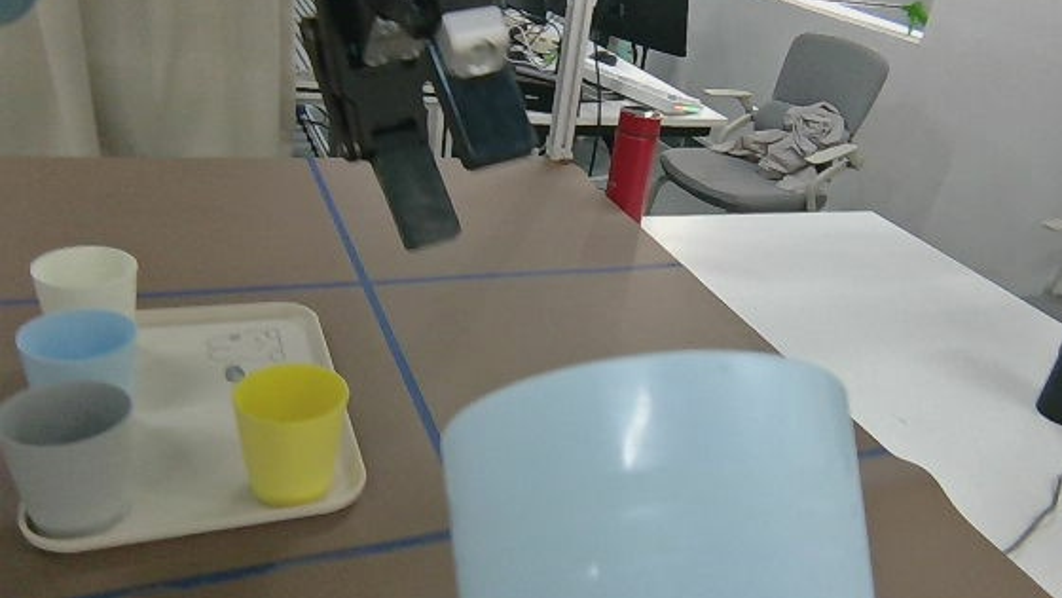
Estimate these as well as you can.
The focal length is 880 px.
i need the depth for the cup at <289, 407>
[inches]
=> approximately 25 inches
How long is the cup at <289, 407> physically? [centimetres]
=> approximately 10 centimetres
